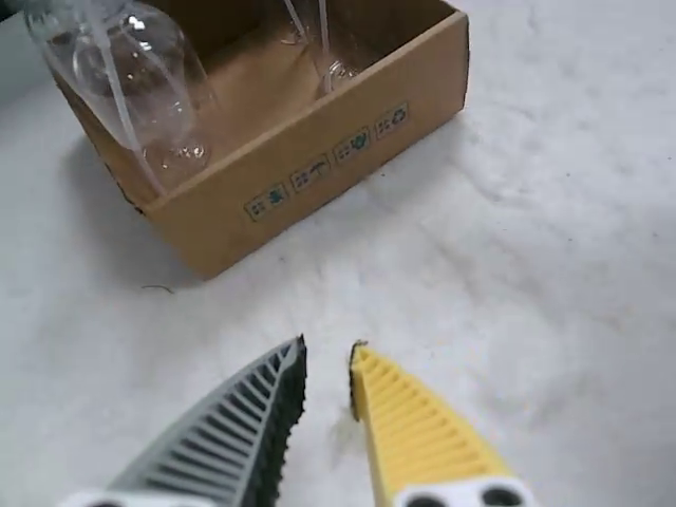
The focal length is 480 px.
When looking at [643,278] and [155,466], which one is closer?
[155,466]

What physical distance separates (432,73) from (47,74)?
0.846 ft

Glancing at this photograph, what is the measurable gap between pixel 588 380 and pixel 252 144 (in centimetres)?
13.9

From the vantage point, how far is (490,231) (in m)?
0.19

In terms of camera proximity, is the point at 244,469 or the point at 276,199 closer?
the point at 244,469

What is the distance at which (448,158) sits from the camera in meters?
0.21

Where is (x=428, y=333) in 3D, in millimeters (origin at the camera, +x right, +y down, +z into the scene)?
(32, 28, 172)

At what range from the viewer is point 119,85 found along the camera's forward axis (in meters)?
0.16

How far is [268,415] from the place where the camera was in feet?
0.32

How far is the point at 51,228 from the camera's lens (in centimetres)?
23.8

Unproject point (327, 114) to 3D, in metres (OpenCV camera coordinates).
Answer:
(-0.004, -0.053, 0.182)

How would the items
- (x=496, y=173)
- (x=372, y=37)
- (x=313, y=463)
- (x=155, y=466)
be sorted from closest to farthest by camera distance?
1. (x=155, y=466)
2. (x=313, y=463)
3. (x=496, y=173)
4. (x=372, y=37)

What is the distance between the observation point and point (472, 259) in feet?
0.60

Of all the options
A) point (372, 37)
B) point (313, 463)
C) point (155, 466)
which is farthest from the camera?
point (372, 37)

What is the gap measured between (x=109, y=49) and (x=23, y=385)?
0.14 meters

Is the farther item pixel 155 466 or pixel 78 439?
pixel 78 439

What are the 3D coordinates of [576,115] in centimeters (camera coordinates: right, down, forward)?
(10.3, -6.0, 20.7)

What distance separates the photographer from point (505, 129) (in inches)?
8.34

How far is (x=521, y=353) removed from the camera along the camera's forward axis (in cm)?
16.2

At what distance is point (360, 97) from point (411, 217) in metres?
0.05

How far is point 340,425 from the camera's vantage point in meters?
0.16

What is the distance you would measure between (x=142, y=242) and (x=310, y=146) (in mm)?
95

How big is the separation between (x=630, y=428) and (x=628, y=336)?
30 mm
